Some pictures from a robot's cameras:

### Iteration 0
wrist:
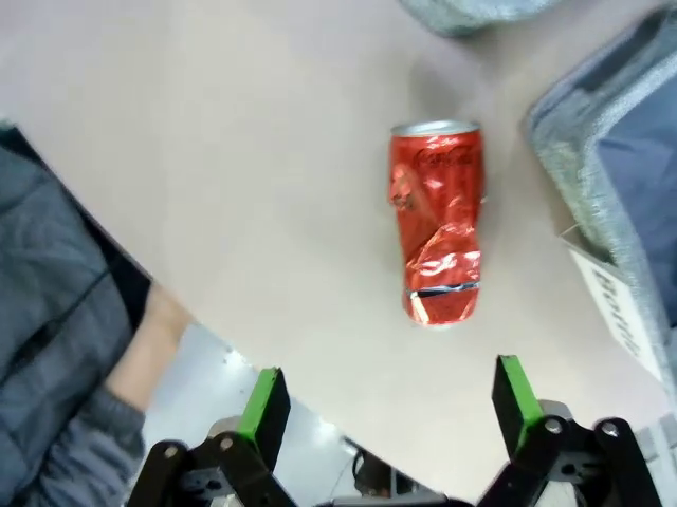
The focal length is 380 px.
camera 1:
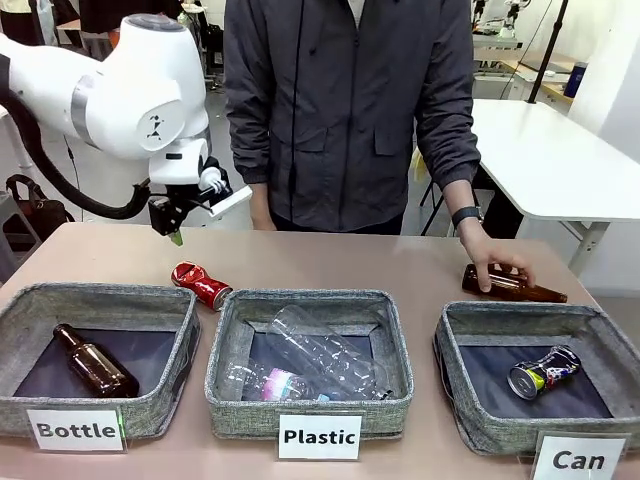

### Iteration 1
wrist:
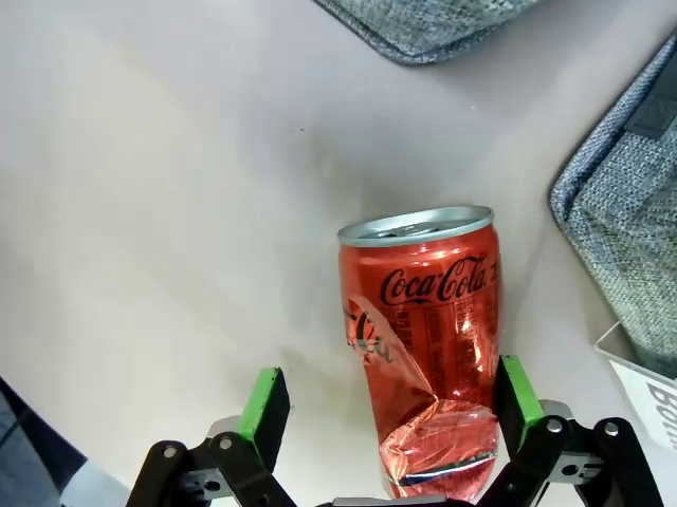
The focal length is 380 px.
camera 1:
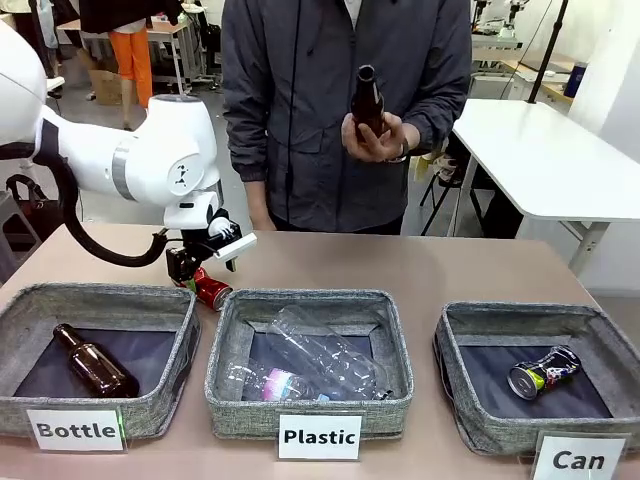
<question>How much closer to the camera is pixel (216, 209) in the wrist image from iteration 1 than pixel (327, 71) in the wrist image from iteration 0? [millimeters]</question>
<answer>66 millimeters.</answer>
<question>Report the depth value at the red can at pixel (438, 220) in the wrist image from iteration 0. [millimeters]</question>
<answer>199 millimeters.</answer>
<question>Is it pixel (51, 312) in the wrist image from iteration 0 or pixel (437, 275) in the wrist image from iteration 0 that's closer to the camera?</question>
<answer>Pixel (437, 275) in the wrist image from iteration 0.</answer>
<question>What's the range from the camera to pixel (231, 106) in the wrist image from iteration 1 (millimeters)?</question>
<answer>130 millimeters.</answer>
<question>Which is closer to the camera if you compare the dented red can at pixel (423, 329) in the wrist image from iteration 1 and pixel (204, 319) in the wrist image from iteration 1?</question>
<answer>The dented red can at pixel (423, 329) in the wrist image from iteration 1.</answer>
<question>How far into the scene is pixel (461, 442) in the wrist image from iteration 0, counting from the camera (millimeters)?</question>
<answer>378 millimeters.</answer>
